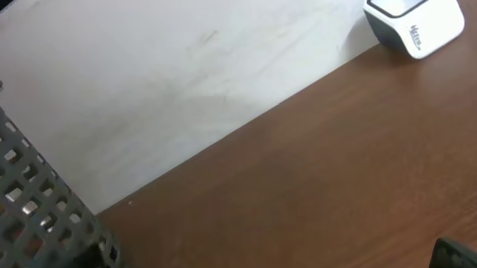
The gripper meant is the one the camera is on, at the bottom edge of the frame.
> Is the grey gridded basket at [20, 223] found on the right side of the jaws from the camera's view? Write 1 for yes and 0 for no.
0
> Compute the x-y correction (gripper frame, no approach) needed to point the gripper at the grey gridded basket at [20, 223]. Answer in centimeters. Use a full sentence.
The in-plane displacement from the gripper axis to the grey gridded basket at [20, 223] amounts to 25.8 cm to the left and 15.3 cm down.
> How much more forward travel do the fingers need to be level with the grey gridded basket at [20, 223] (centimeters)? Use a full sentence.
In the pointing direction, the distance still to close between the jaws and the grey gridded basket at [20, 223] is 19.5 cm.
